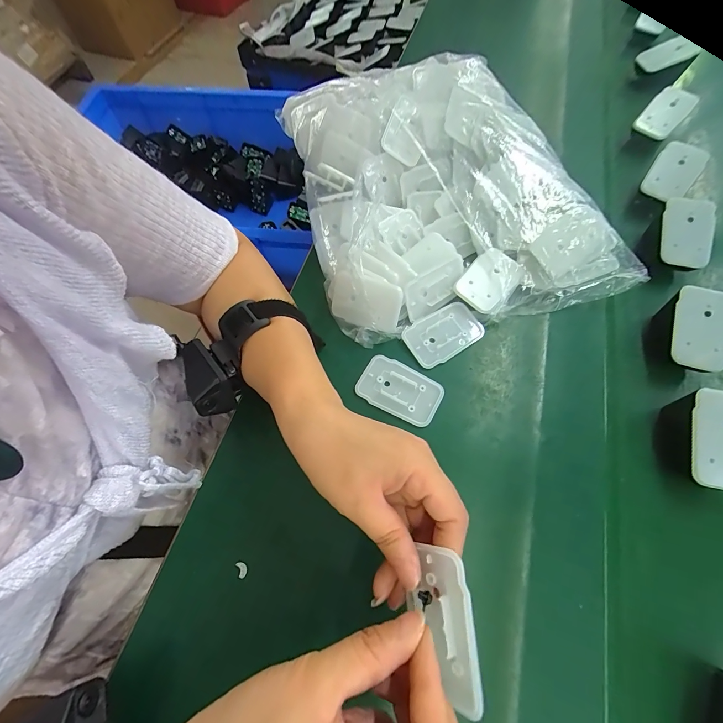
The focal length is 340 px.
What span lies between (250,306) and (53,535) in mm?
175

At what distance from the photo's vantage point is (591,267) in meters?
0.308

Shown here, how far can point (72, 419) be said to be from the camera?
186 millimetres

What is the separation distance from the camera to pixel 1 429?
0.155m

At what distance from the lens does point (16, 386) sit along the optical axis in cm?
16.1

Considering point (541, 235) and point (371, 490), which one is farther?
point (541, 235)

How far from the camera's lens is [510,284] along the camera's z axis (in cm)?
31.0

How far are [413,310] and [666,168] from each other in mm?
298

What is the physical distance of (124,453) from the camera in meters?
0.209

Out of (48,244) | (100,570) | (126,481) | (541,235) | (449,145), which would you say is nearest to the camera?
(48,244)

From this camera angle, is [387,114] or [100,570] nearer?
[100,570]

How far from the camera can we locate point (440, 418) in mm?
282

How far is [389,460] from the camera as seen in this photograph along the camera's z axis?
183 mm

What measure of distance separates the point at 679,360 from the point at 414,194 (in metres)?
0.277

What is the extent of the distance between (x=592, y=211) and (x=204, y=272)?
0.334 metres

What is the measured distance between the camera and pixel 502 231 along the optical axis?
0.311 metres

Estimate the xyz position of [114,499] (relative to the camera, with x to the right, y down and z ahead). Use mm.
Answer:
(-146, 81, 200)

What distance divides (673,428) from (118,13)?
7.014ft

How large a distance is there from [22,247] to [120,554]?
221 millimetres

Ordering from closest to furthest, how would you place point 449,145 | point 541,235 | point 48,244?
point 48,244, point 541,235, point 449,145

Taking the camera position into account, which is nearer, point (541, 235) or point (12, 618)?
point (12, 618)

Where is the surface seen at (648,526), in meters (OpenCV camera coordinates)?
(0.210, 0.121, 0.248)

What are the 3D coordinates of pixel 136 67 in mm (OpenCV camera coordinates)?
(-945, -1238, 1425)
